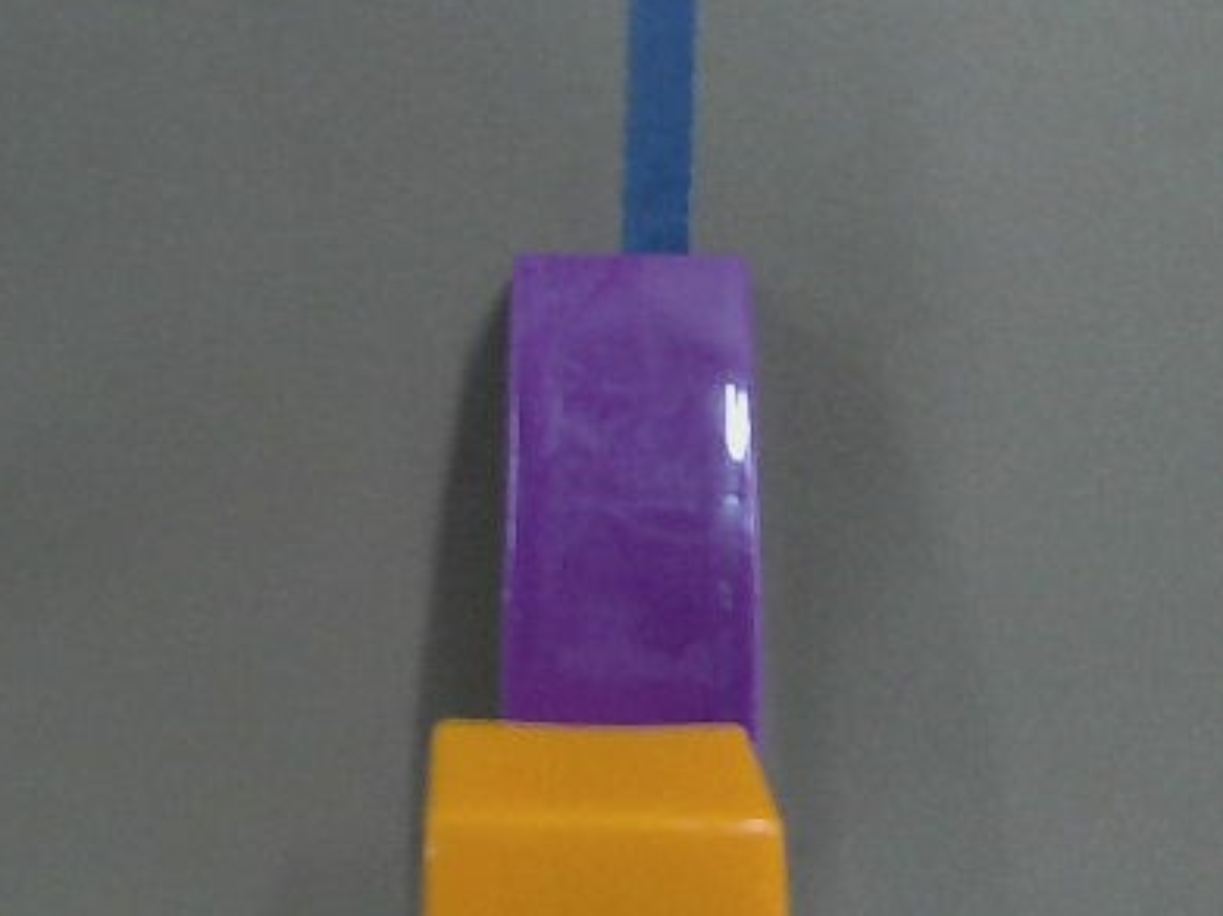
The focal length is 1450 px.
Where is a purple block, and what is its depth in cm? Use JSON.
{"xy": [633, 526], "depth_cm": 17.2}
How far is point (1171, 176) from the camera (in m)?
0.20
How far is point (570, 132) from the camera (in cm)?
20.8
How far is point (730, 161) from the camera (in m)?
0.21
